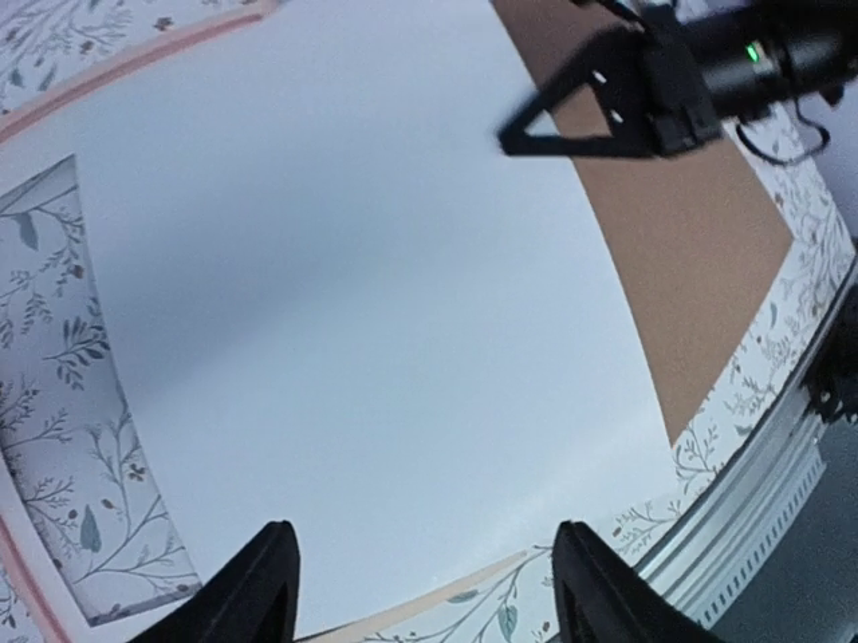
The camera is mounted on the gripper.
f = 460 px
Question: How far is the plain brown backing board @ (699, 237) laterally from where the fingertips are? Measure in cm.
Answer: Roughly 23.4 cm right.

Question: How far is the plain brown backing board @ (699, 237) in front of your fingers, counting only the gripper's forward direction? Measure in cm.
Answer: Estimated 27.6 cm.

